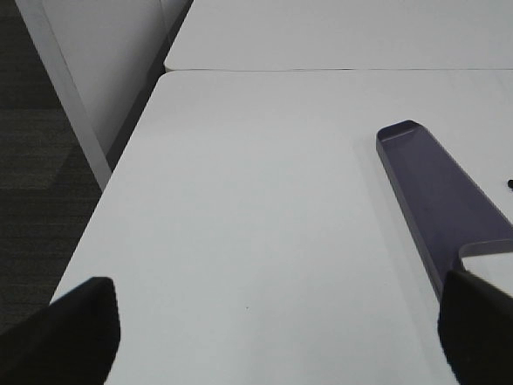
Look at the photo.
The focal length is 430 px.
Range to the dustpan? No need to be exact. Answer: 478 millimeters
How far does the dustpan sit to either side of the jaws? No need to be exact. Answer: right 190 millimeters
